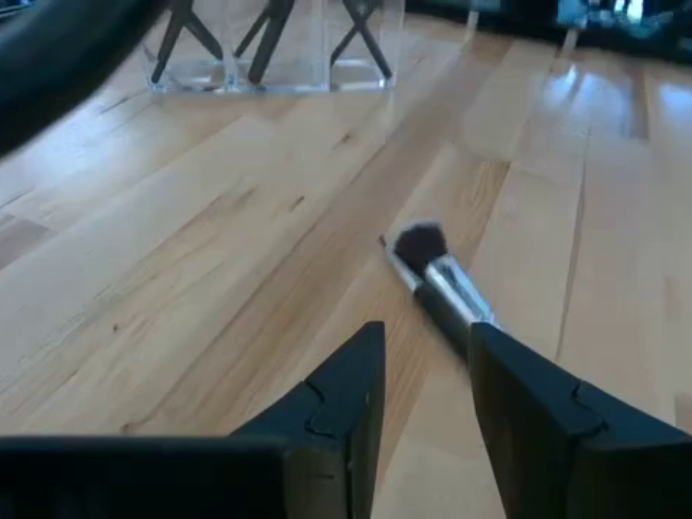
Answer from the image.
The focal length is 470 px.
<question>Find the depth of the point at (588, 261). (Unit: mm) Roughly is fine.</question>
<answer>215 mm</answer>
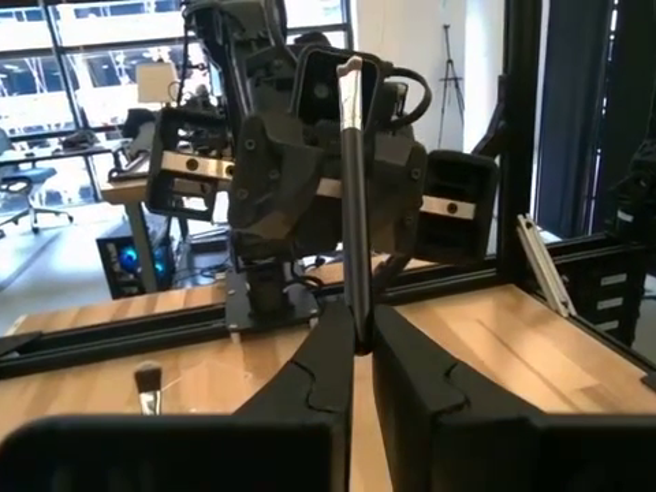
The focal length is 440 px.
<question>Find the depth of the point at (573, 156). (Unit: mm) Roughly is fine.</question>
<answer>2830 mm</answer>
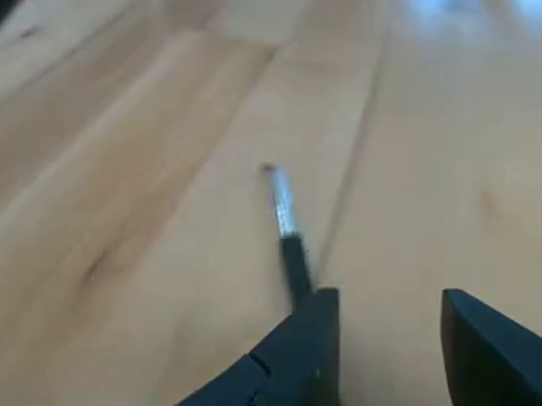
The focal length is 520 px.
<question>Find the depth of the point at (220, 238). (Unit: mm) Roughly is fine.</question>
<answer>144 mm</answer>
